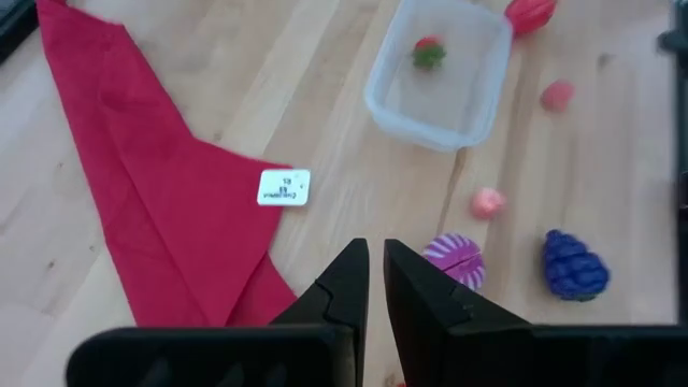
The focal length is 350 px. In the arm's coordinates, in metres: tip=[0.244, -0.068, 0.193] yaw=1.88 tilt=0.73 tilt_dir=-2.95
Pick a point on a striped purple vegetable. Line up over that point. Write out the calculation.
Striped purple vegetable: pixel (453, 252)
Going straight down, the gripper lands at: (335, 305)
Error right in the picture ≈ 0.093 m
Error up in the picture ≈ 0.039 m
Picture right, in the arm's axes = (cos(yaw), sin(yaw)) = (cos(1.88), sin(1.88)) = (-0.304, 0.953)
Picture up, in the arm's axes = (-sin(yaw), cos(yaw)) = (-0.953, -0.304)
Move = error right * picture right + error up * picture up = 0.093 * (-0.304, 0.953) + 0.039 * (-0.953, -0.304) = (-0.065, 0.077) m
Target = tip + move = (0.244, -0.068) + (-0.065, 0.077) = (0.179, 0.009) m
Distance to move = sqrt((-0.065)^2 + 0.077^2) = 0.101 m
Lined up already (within 0.02 m)? 0.101 >= 0.02, so no
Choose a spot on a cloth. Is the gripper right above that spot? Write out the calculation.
Cloth: pixel (189, 229)
Going straight down, the gripper lands at: (335, 305)
Error right in the picture ≈ -0.131 m
Error up in the picture ≈ 0.064 m
Picture right, in the arm's axes = (cos(yaw), sin(yaw)) = (cos(1.88), sin(1.88)) = (-0.304, 0.953)
Picture up, in the arm's axes = (-sin(yaw), cos(yaw)) = (-0.953, -0.304)
Move = error right * picture right + error up * picture up = -0.131 * (-0.304, 0.953) + 0.064 * (-0.953, -0.304) = (-0.021, -0.144) m
Target = tip + move = (0.244, -0.068) + (-0.021, -0.144) = (0.223, -0.212) m
Distance to move = sqrt((-0.021)^2 + (-0.144)^2) = 0.146 m
Lined up (within 0.02 m)? 0.146 >= 0.02, so no
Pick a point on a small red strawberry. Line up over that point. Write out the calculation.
Small red strawberry: pixel (428, 49)
Going straight down, the gripper lands at: (335, 305)
Error right in the picture ≈ 0.098 m
Error up in the picture ≈ 0.268 m
Picture right, in the arm's axes = (cos(yaw), sin(yaw)) = (cos(1.88), sin(1.88)) = (-0.304, 0.953)
Picture up, in the arm's axes = (-sin(yaw), cos(yaw)) = (-0.953, -0.304)
Move = error right * picture right + error up * picture up = 0.098 * (-0.304, 0.953) + 0.268 * (-0.953, -0.304) = (-0.285, 0.012) m
Target = tip + move = (0.244, -0.068) + (-0.285, 0.012) = (-0.041, -0.056) m
Distance to move = sqrt((-0.285)^2 + 0.012^2) = 0.285 m
Lined up already (within 0.02 m)? 0.285 >= 0.02, so no
